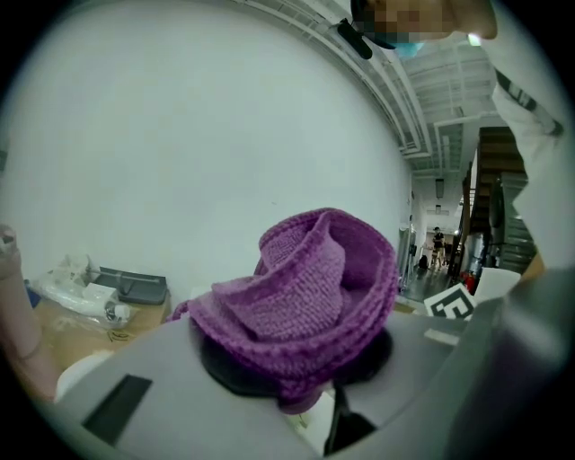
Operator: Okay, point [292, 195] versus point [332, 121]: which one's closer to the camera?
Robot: Point [292, 195].
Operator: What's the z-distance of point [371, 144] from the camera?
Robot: 1.108 m.
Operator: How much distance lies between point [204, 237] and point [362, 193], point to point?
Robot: 1.141 m.
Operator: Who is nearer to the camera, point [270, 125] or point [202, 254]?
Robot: Point [202, 254].
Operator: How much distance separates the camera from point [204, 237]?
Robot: 0.468 m.
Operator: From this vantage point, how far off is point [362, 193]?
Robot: 1.030 m.
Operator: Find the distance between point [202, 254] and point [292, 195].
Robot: 0.483 m.
